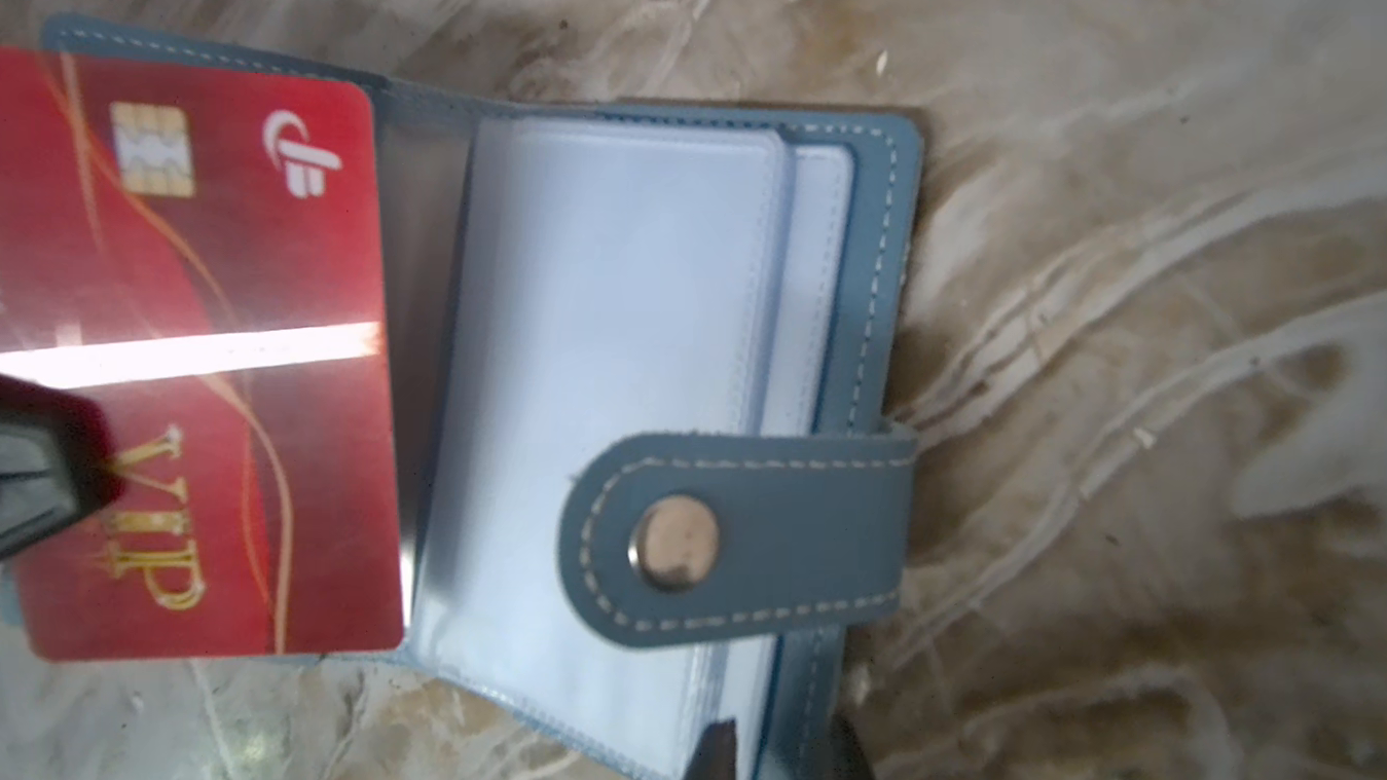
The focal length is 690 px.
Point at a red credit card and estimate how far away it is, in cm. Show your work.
Location: (150, 203)
Endpoints: (134, 61), (172, 656)
Size in pixels = sqrt((172 - 134)**2 + (656 - 61)**2) = 596 px
Actual size ~ 8.5 cm
Depth = focal length * actual size / size in pixels = 690 * 8.5 / 596 = 9.8 cm
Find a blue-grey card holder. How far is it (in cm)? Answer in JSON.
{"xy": [808, 499], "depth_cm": 8.0}
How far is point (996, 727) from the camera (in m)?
0.096
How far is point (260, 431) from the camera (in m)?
0.107
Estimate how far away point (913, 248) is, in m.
0.102
